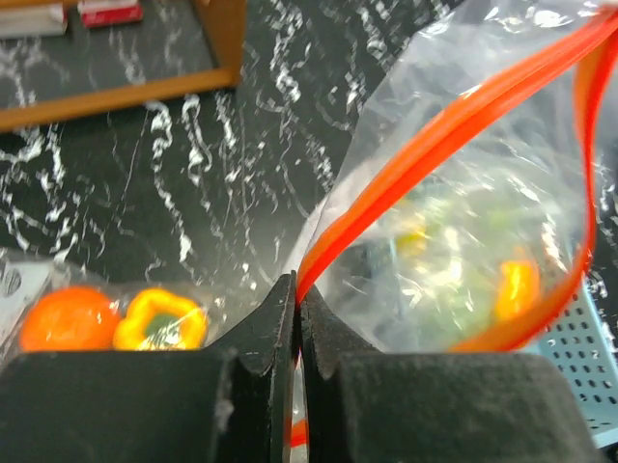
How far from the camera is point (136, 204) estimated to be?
41.1 cm

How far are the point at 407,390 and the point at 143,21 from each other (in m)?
0.576

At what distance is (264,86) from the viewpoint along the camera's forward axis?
0.490 metres

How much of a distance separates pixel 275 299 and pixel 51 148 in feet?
1.366

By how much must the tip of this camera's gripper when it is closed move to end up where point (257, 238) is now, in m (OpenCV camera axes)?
(-0.048, -0.014, 0.277)

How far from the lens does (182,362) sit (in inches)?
1.28

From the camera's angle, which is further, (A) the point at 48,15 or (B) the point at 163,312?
(A) the point at 48,15

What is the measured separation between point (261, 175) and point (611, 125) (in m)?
0.573

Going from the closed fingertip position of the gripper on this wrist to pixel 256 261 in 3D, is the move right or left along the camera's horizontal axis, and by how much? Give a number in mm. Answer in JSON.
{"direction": "left", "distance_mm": 48}

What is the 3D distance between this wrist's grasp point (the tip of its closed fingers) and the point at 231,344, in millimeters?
71

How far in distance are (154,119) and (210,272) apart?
19.8cm

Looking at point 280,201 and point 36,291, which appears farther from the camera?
point 280,201

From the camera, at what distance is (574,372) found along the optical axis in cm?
40.9

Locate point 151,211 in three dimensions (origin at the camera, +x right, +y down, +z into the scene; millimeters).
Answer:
(-164, -25, 411)

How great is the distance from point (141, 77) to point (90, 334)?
317 millimetres

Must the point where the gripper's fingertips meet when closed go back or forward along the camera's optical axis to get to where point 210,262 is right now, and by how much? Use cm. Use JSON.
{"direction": "forward", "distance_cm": 25.8}

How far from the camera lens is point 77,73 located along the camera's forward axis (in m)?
0.443

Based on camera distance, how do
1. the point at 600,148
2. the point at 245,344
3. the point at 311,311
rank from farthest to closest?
1. the point at 600,148
2. the point at 311,311
3. the point at 245,344

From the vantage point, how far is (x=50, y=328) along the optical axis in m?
0.291

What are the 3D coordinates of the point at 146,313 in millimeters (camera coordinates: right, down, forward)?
(-127, 65, 307)

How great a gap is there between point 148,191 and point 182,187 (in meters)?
0.037

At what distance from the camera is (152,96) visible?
43.1cm

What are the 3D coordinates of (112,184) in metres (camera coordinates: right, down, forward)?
(-0.207, -0.054, 0.412)

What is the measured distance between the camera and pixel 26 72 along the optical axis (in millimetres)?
430

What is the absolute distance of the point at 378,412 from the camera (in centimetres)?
3.0

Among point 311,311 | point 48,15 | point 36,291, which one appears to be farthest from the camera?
point 48,15
